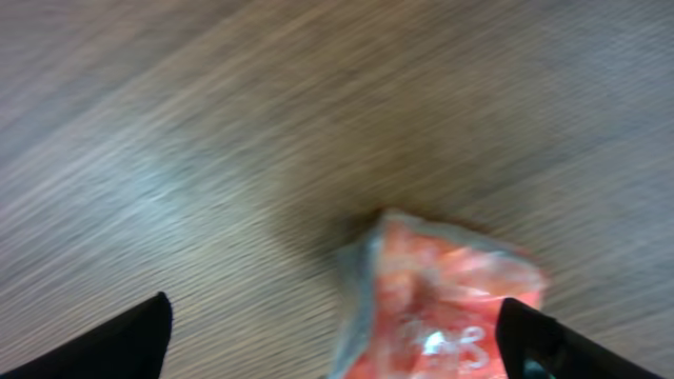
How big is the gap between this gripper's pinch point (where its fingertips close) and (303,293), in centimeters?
5.0

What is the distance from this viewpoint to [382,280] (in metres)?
0.113

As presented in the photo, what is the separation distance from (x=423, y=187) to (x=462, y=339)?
5.4 centimetres

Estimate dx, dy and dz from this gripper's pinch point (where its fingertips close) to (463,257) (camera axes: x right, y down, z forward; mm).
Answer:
(43, -12, 19)

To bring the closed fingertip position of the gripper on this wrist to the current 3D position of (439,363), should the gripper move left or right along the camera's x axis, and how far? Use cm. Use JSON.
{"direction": "right", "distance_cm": 3.5}

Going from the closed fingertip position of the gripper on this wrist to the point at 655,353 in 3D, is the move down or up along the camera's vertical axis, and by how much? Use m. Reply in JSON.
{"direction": "down", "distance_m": 0.032}

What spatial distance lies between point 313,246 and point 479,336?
0.220ft

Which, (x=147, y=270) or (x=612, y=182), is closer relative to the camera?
(x=612, y=182)

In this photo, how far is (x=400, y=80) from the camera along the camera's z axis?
0.123 meters

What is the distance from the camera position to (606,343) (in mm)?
138

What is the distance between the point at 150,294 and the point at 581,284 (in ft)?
0.586

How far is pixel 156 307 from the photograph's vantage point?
0.288 ft

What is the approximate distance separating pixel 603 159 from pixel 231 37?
143mm

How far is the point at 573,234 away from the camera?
0.425 feet

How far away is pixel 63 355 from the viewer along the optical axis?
61 mm

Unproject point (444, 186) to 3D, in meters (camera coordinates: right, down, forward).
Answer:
(0.042, -0.001, 0.129)

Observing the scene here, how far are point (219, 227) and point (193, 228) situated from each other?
0.011 meters

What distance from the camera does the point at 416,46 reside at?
0.395 feet

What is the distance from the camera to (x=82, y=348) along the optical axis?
2.52 inches

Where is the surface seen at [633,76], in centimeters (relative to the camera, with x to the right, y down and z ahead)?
(10.4, -3.9, 11.7)

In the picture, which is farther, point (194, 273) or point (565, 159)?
point (194, 273)

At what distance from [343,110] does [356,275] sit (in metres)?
0.066

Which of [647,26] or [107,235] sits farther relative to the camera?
[107,235]

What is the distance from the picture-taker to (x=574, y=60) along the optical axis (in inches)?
4.63

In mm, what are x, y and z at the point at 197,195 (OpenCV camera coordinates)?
(-55, 3, 137)
